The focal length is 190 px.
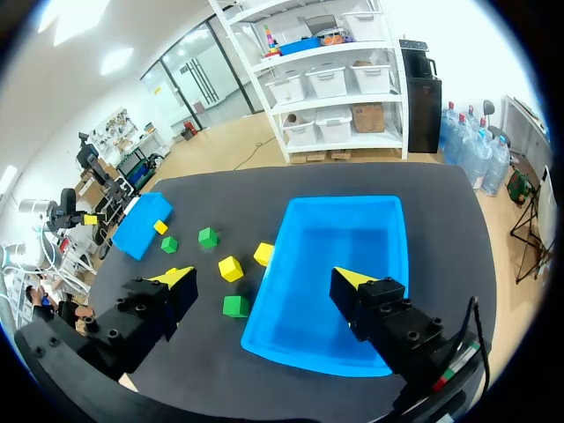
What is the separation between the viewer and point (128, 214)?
54.2 centimetres

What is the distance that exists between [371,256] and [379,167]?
21.8 cm

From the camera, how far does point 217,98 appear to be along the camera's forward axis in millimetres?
3362

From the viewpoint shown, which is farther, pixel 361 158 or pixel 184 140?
pixel 184 140

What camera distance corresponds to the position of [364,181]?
356 millimetres

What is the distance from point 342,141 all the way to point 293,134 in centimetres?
43.2

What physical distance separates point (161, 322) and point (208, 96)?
14.150 ft

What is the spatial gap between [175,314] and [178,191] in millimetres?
677

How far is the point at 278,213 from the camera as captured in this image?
0.391 meters

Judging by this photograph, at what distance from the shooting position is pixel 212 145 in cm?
301.5

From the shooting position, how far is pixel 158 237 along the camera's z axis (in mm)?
507

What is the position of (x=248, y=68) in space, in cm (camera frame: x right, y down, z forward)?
(-17.4, -105.0, 113.3)

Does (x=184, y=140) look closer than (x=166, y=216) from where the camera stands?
No

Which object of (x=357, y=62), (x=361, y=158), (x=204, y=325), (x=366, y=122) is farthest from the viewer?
(x=361, y=158)

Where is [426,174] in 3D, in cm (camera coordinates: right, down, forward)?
(33.4, -6.6, 29.1)

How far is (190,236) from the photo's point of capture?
1.478 feet

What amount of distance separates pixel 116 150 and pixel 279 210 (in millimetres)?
4931

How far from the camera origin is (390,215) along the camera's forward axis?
23.9 cm

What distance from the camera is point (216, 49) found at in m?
2.458

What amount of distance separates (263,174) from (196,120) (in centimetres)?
431.5

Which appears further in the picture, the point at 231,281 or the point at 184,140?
the point at 184,140

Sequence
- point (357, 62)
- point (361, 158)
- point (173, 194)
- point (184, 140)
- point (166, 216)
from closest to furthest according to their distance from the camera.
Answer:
point (166, 216), point (173, 194), point (357, 62), point (361, 158), point (184, 140)

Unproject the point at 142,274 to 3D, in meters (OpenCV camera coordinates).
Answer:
(-0.376, 0.201, 0.423)
